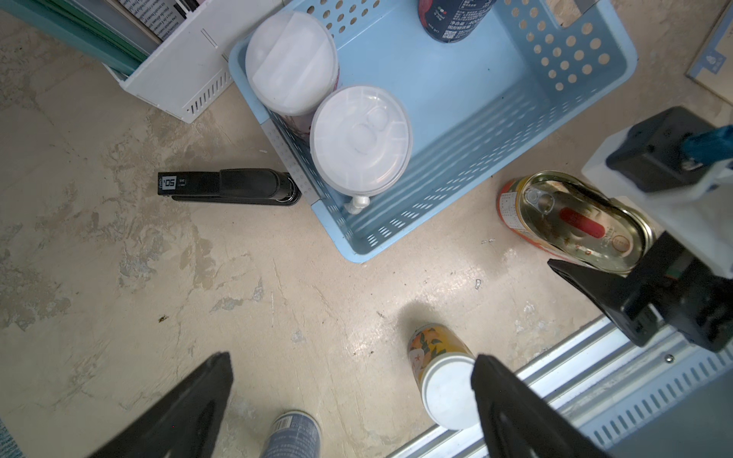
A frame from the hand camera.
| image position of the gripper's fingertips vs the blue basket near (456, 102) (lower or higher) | Lower. |
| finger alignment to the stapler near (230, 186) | Left 12.2 cm, then up 0.4 cm. |
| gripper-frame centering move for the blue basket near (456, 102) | Right 11.6 cm, then up 7.0 cm. |
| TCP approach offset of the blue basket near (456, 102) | 25.8 cm. |
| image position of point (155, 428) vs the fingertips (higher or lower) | Lower. |
